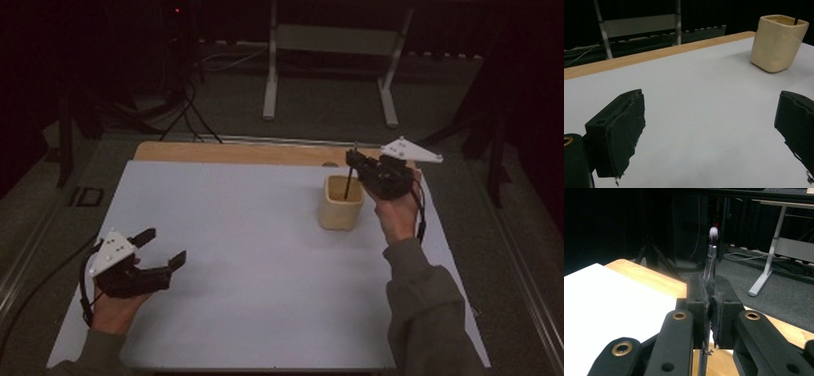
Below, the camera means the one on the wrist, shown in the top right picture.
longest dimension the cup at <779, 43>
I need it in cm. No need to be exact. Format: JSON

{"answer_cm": 14}

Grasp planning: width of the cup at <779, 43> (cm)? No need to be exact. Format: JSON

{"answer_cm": 10}

